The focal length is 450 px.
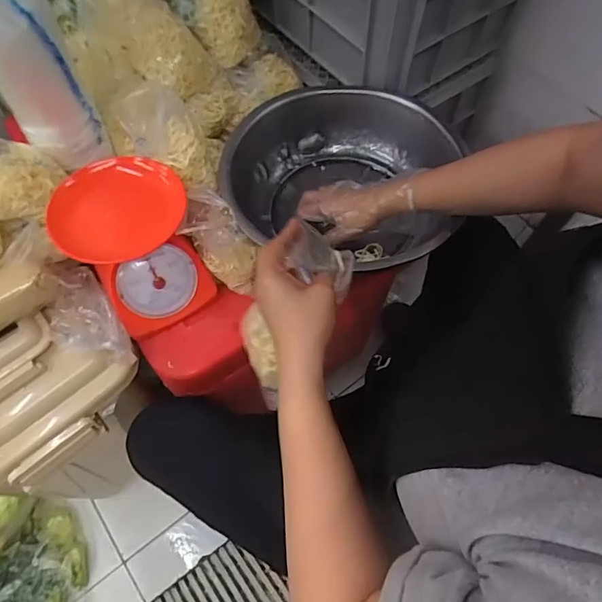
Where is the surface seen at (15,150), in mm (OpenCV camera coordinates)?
(-357, -188, 567)

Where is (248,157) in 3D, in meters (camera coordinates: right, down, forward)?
(-0.086, -0.234, 0.745)

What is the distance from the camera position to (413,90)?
772mm

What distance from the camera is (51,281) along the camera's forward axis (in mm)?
571

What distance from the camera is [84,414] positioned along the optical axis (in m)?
0.610

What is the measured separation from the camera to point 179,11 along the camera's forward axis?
692mm

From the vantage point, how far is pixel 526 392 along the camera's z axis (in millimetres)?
714

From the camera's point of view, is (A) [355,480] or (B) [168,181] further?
(B) [168,181]

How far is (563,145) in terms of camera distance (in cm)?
47.7

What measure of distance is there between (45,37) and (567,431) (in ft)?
2.081

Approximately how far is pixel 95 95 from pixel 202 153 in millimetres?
207

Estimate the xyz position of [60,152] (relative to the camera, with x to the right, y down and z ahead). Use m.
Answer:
(-0.325, -0.200, 0.613)

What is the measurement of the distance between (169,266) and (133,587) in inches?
30.69

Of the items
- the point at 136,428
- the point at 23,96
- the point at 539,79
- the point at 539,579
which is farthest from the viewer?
the point at 539,79

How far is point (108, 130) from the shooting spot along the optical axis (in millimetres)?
669

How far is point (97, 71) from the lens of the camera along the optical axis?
64.7 cm

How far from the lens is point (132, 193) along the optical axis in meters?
0.570

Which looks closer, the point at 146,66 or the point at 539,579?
the point at 539,579

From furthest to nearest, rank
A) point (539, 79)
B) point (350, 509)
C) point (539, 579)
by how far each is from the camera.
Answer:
1. point (539, 79)
2. point (350, 509)
3. point (539, 579)

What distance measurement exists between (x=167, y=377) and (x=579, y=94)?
3.210 ft

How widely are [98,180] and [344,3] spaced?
48.4cm

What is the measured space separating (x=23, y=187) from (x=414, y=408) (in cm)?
64.4

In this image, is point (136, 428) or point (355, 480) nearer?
point (355, 480)
